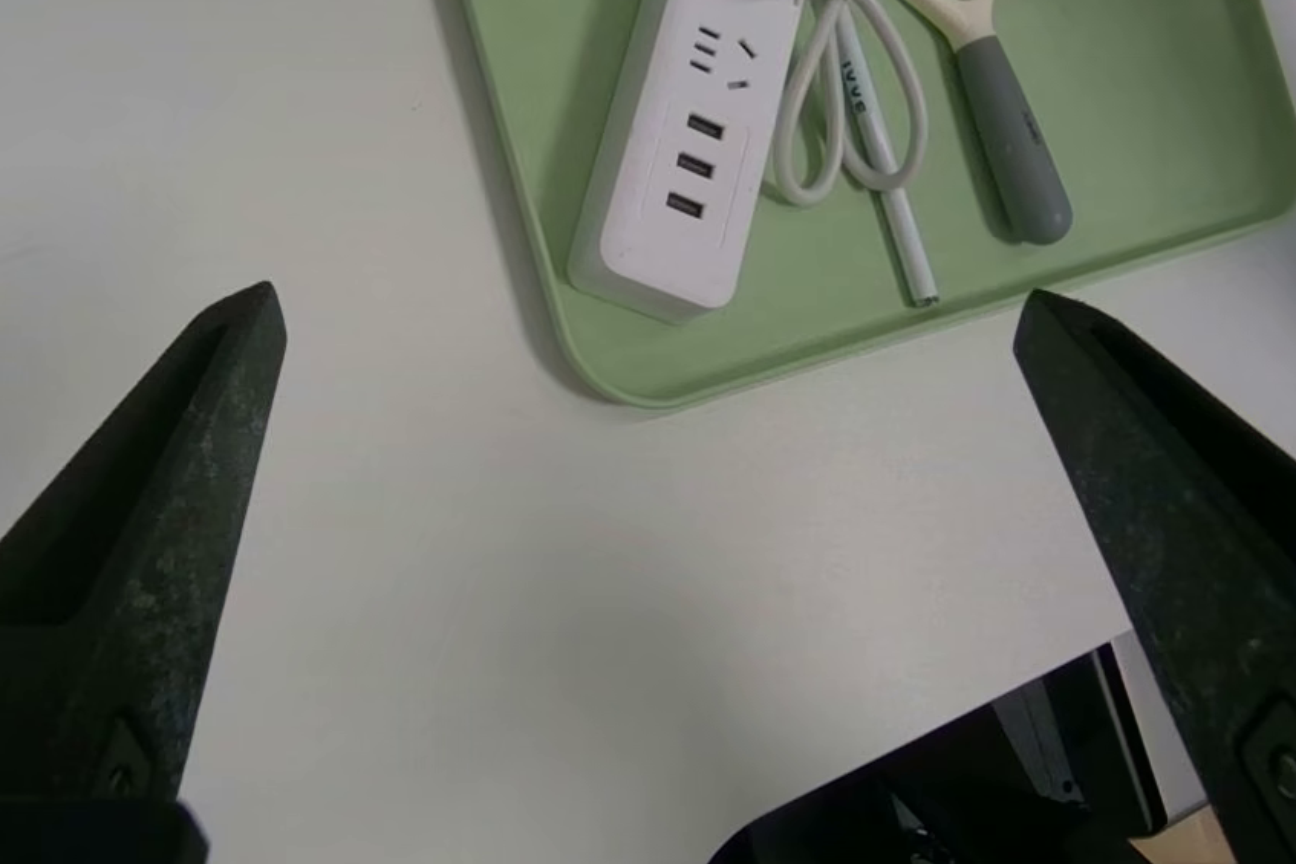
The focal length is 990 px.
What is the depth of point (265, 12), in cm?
30.8
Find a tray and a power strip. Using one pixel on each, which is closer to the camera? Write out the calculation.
Tray: at (1140, 43), depth: about 43.7 cm
Power strip: at (692, 115), depth: about 31.7 cm
Compare the depths: 31.7 < 43.7
Closer: power strip
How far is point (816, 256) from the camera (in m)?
0.363
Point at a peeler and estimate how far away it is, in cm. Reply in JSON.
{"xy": [964, 16], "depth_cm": 39.0}
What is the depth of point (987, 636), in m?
0.370
